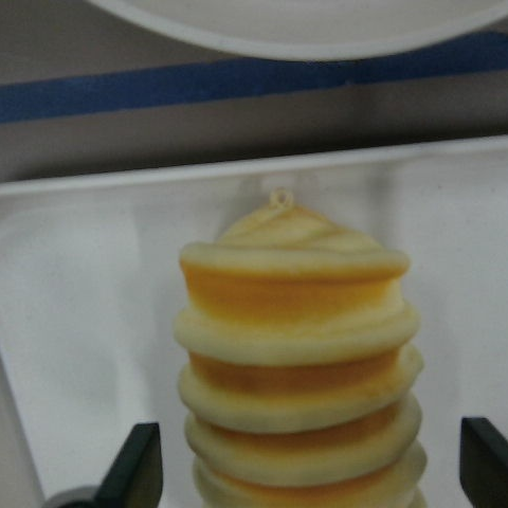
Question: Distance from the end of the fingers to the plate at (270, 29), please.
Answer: 12.1 centimetres.

